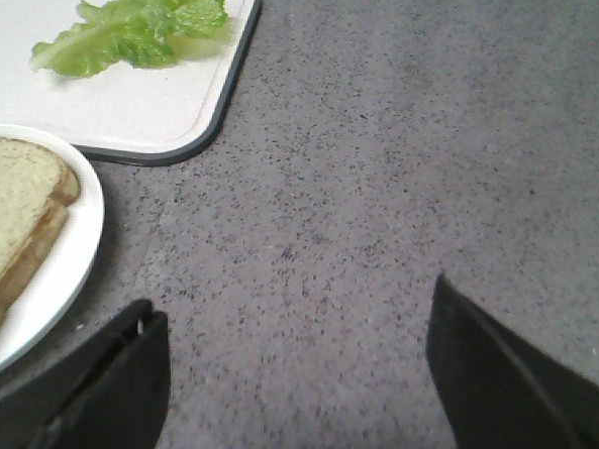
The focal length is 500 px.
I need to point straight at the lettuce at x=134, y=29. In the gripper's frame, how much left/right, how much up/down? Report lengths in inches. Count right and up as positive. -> -5.0, 2.1
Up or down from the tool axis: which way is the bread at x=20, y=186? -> down
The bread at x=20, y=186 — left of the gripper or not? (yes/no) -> Yes.
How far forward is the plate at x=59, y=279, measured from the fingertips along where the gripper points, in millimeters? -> 140
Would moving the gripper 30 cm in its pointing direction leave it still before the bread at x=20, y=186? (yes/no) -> No.
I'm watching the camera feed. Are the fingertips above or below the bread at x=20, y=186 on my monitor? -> Below.
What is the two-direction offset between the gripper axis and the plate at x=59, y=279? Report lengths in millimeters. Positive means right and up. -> -127, -68
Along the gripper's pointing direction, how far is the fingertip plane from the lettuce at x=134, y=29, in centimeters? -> 32.6
